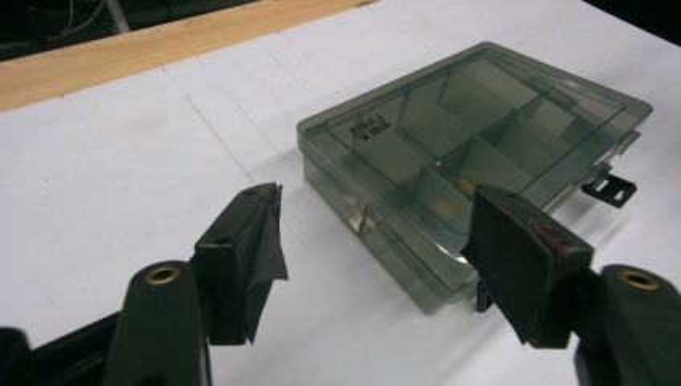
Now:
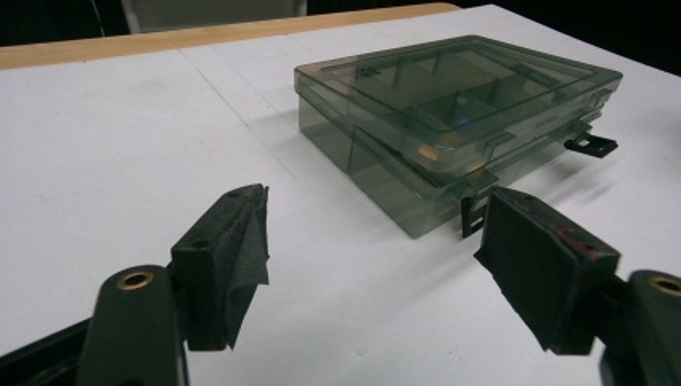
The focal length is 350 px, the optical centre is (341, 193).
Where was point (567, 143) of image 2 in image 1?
[584, 188]
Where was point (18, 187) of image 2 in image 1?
[24, 287]
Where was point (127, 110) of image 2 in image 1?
[119, 165]
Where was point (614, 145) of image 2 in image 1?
[633, 189]
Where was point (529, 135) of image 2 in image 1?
[548, 204]
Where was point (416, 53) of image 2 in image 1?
[426, 77]
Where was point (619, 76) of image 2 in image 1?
[650, 111]
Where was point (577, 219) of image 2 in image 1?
hidden
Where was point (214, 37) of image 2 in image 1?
[198, 35]
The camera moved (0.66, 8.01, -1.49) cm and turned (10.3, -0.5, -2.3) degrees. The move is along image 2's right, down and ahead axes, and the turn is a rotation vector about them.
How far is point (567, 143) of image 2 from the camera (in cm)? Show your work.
Same point in image 1: (584, 188)
Lens distortion: small
Without the rotation = (584, 188) rotated by (-10.3, 0.5, 2.3) degrees = (591, 262)
Parallax in y = 262 - 143 = 119 px
Pixels from centre = 262 - 193 = 69 px
Depth = (focal length · move down - pixels from centre · move ahead) / parallax = (350 · 8.01 - 69 · (-1.49)) / 119 = (2803.5 - (-102.81)) / 119 = 2906.31 / 119 = 24.4 cm
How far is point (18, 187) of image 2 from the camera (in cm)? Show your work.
Same point in image 1: (24, 287)
Lens distortion: small
Without the rotation = (24, 287) rotated by (-10.3, 0.5, 2.3) degrees = (4, 344)
Parallax in y = 344 - 187 = 157 px
Pixels from centre = 344 - 193 = 151 px
Depth = (focal length · move down - pixels from centre · move ahead) / parallax = (350 · 8.01 - 151 · (-1.49)) / 157 = (2803.5 - (-224.99)) / 157 = 3028.49 / 157 = 19.3 cm
